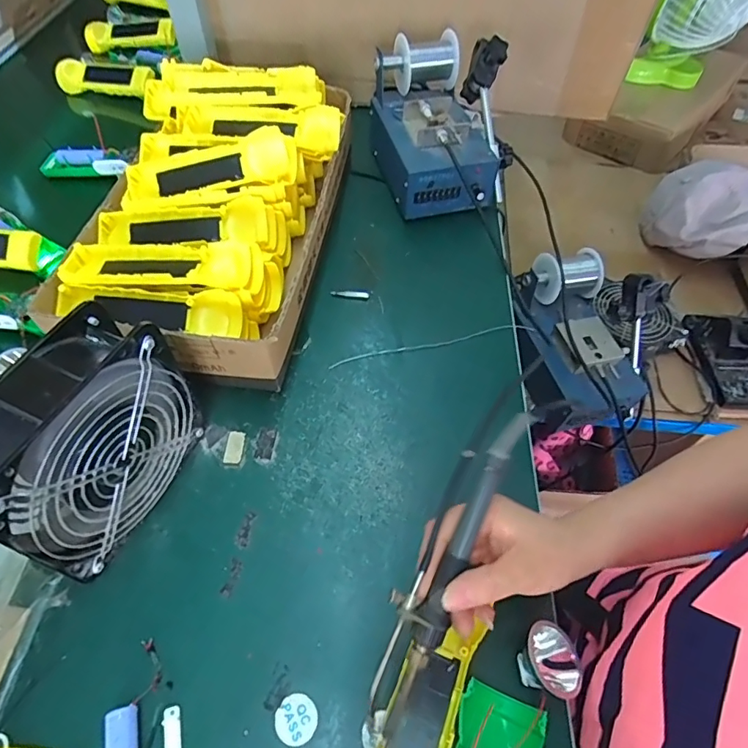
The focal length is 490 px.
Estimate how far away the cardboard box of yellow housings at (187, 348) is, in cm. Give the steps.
Edges: (332, 86), (242, 387)
Actual size ≈ 32.5 cm
Size in pixels = √((332 - 242)² + (387 - 86)²) = 314 px
Distance = focal length × actual size / size in pixels = 490 × 32.5 / 314 = 50.7 cm
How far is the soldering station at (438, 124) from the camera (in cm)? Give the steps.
Edges: (446, 28), (445, 214)
Actual size ≈ 23.4 cm
Size in pixels = √((446 - 445)² + (214 - 28)²) = 186 px
Distance = focal length × actual size / size in pixels = 490 × 23.4 / 186 = 61.6 cm
